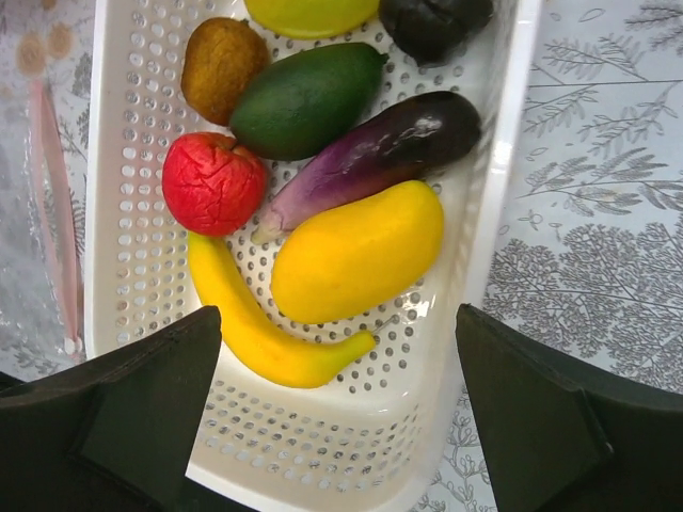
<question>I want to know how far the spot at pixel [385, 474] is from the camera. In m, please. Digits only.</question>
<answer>0.236</answer>
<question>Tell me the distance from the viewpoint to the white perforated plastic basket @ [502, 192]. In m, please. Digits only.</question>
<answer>0.175</answer>
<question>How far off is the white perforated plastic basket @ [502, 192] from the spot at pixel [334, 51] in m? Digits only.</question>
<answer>0.130</answer>
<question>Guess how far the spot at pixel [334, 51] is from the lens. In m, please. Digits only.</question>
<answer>0.236</answer>
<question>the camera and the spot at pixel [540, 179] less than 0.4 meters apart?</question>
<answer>Yes</answer>
